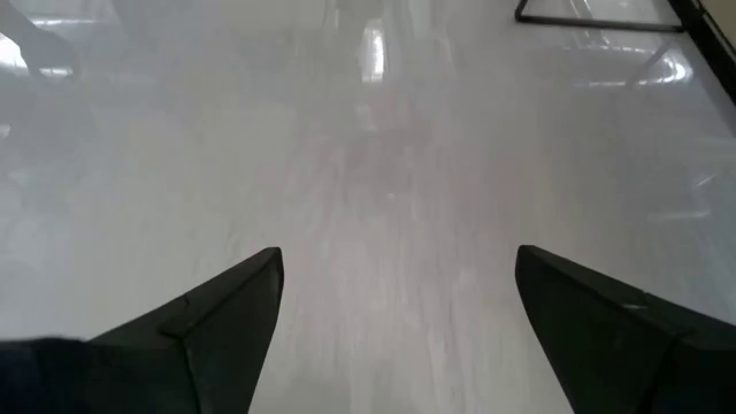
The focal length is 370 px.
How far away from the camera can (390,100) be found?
0.324 m

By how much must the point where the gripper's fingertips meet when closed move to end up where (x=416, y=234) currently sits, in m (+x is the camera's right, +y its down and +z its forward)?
(0.025, 0.002, 0.158)

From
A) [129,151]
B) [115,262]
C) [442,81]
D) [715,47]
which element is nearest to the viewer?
[115,262]

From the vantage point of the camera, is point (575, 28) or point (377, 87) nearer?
point (377, 87)

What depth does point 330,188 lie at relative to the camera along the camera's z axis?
0.277 m

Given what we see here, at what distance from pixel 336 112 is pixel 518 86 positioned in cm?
17.6

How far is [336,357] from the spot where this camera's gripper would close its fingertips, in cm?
13.9

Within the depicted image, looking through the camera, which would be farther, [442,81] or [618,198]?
[442,81]

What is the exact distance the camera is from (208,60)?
1.059 feet

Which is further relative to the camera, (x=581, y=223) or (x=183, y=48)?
(x=183, y=48)

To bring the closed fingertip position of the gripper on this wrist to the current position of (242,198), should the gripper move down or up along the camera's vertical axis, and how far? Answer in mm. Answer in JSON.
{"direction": "up", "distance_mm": 24}

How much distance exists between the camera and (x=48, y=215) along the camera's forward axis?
0.802 feet

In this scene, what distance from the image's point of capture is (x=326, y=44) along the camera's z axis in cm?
34.8

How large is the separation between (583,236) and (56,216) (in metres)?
0.373

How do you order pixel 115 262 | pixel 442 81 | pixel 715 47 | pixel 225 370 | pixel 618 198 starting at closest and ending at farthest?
1. pixel 225 370
2. pixel 115 262
3. pixel 618 198
4. pixel 442 81
5. pixel 715 47

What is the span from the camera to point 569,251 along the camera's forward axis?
275 millimetres

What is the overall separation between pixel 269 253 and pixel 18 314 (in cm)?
21.7

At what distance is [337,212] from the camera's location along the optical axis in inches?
10.59

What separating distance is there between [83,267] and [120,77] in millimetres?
163

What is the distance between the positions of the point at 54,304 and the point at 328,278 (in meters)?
0.163

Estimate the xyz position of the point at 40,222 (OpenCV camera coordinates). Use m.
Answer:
(-0.214, 0.011, 0.242)

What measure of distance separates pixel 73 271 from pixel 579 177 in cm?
37.3

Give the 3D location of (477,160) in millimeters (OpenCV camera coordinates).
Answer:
(91, -37, 304)

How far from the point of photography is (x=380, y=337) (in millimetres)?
232

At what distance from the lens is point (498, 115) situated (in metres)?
0.330

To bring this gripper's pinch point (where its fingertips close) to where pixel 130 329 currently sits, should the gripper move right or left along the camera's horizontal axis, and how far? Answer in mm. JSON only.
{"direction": "left", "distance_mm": 49}

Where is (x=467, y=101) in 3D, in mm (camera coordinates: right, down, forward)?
(90, -93, 333)
